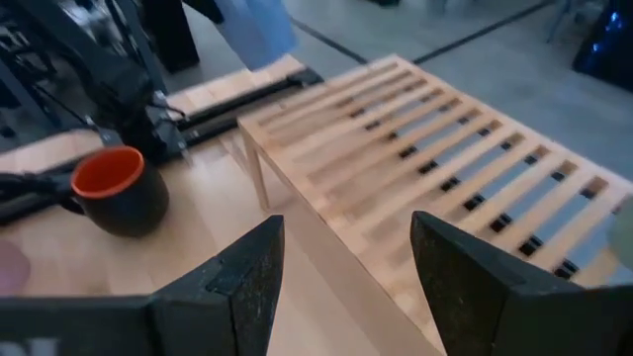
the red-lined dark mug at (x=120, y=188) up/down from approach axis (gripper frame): 9.5 cm down.
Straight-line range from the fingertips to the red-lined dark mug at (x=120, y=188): 37.9 cm.
